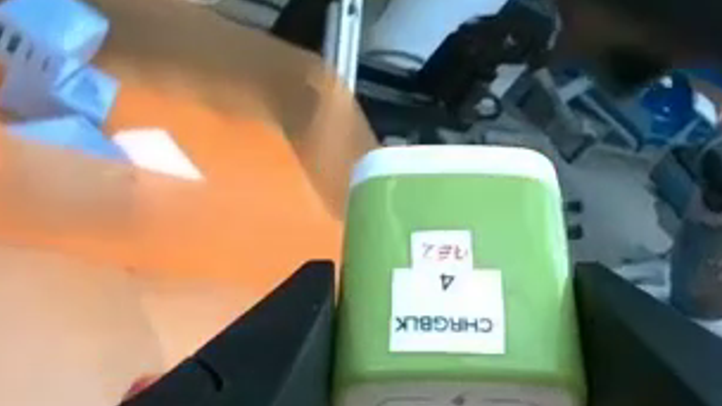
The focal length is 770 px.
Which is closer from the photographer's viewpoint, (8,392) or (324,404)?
(324,404)

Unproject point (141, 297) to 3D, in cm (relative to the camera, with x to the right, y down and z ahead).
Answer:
(-10.9, 4.7, 38.6)

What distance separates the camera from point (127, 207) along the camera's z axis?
1.185 ft

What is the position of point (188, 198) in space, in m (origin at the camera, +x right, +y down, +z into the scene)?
(-0.082, -0.003, 0.368)

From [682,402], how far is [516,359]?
0.078 ft

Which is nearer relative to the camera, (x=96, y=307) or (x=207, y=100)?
(x=96, y=307)

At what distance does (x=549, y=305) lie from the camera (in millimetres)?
96

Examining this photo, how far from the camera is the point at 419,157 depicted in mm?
112

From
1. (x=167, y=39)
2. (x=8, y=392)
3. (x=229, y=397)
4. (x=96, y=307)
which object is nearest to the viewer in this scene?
(x=229, y=397)

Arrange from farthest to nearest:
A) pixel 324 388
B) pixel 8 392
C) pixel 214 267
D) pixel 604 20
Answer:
1. pixel 214 267
2. pixel 8 392
3. pixel 604 20
4. pixel 324 388

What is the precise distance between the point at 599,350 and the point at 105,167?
0.288 metres

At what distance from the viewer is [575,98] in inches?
124.67

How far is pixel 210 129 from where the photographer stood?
1.757 ft

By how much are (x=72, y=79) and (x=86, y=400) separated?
18.6 centimetres

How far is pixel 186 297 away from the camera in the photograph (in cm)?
40.4

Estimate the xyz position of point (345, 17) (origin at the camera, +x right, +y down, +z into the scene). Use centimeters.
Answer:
(-1.2, -14.3, 58.7)

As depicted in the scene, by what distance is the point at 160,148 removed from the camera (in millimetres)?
438

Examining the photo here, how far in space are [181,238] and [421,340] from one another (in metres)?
0.310

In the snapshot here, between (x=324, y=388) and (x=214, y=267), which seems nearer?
(x=324, y=388)

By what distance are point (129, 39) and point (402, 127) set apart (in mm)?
320

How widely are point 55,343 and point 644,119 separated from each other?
3377mm

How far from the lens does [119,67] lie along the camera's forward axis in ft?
1.667

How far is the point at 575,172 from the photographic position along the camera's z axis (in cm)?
382.0
